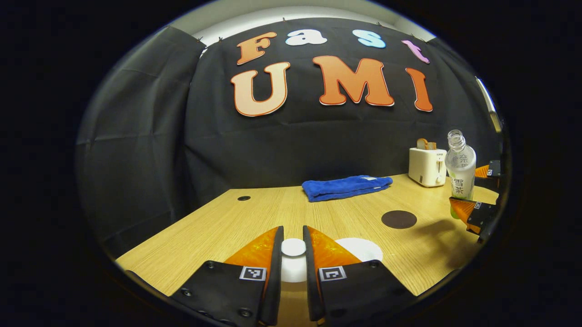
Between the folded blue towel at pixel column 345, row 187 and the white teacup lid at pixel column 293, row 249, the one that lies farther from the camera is the folded blue towel.
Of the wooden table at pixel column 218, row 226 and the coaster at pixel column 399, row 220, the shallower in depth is the coaster.
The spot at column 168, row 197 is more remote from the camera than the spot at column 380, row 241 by 223 mm.
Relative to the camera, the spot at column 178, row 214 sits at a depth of 477 mm.
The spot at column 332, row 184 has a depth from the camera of 559 mm.
